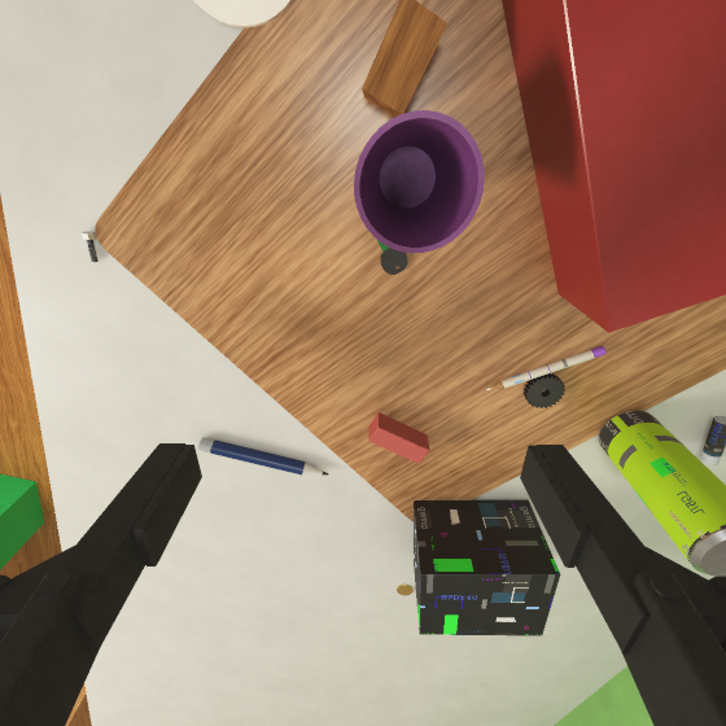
the cup at (419,182)/the block at (403,57) farther from lens: the cup
range to the bolt at (90,244): 30.4 cm
the spot at pixel (57,246) observed depth: 31.1 cm
